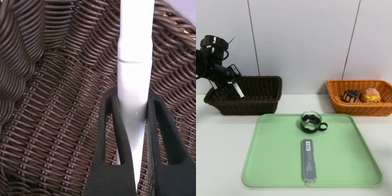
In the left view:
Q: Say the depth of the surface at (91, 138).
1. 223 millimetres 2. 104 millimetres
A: 1. 223 millimetres
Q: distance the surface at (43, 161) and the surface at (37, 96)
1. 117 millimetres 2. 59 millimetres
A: 2. 59 millimetres
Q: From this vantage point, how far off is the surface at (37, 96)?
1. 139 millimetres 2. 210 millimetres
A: 2. 210 millimetres
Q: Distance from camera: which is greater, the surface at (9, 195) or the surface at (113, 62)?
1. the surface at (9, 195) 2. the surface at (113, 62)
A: 2. the surface at (113, 62)
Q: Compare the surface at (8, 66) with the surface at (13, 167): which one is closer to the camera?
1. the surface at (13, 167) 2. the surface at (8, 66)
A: 2. the surface at (8, 66)
